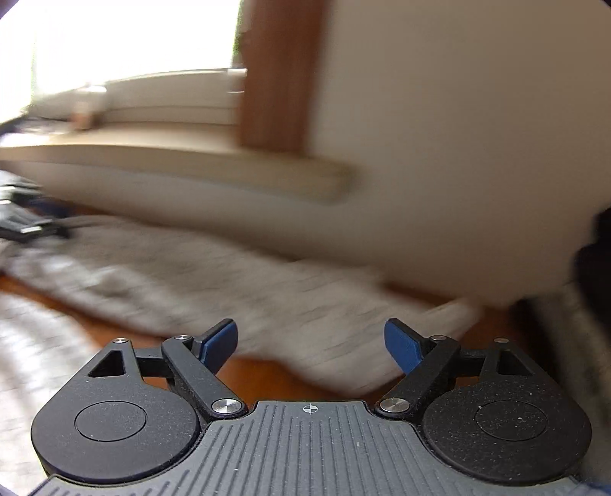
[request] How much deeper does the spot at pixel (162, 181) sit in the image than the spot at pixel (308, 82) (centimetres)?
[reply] About 7.8 centimetres
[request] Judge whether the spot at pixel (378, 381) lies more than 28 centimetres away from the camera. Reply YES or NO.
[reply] NO
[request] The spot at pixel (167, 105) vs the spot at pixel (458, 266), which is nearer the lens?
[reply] The spot at pixel (458, 266)
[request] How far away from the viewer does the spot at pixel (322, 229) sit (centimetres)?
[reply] About 26.5 centimetres
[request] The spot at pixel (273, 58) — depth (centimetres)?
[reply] About 18.4 centimetres
